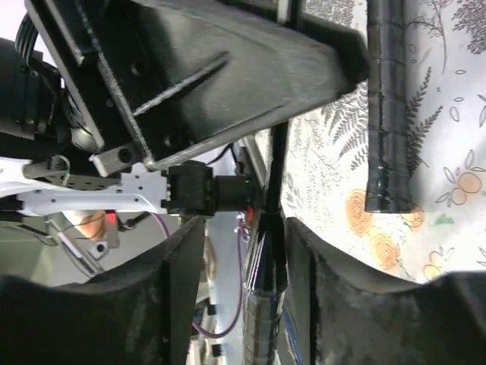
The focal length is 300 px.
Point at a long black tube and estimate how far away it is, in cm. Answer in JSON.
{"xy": [387, 189], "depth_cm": 19.1}
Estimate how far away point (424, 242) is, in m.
0.190
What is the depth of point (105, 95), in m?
0.127
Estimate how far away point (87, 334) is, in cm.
4.9
